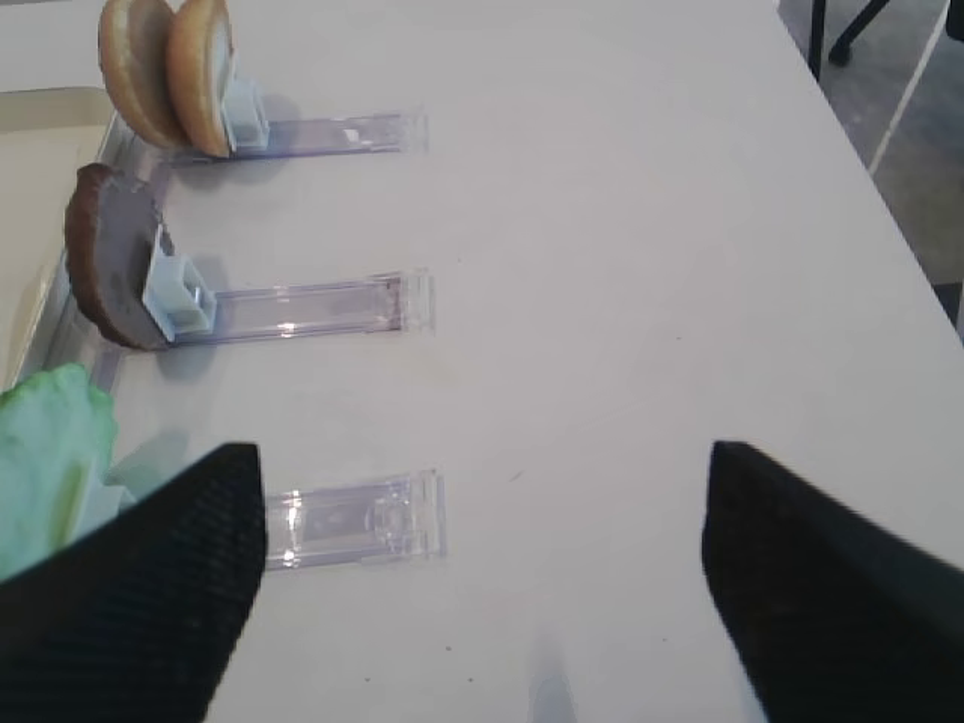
**Question:** How far does the lettuce seen at [53, 452] sit to either side of the jaws, in millimetres? A rough figure will do.
**Answer:** left by 164

